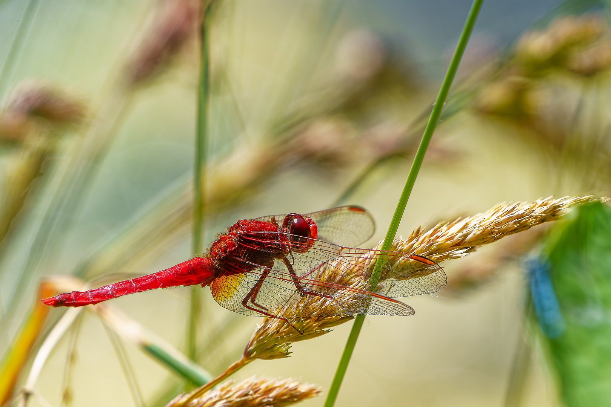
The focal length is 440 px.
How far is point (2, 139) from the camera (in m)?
0.06
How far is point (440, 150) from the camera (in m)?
0.09
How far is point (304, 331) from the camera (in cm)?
4.1
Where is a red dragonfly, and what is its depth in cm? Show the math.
Position in the image: (293, 270)
Opposite edges: (42, 301), (436, 264)
Apparent size = √((436 - 42)² + (301 - 264)²) = 396 px
True size ≈ 5.5 cm
Distance = focal length × true size / apparent size = 440 × 5.5 / 396 = 6.1 cm
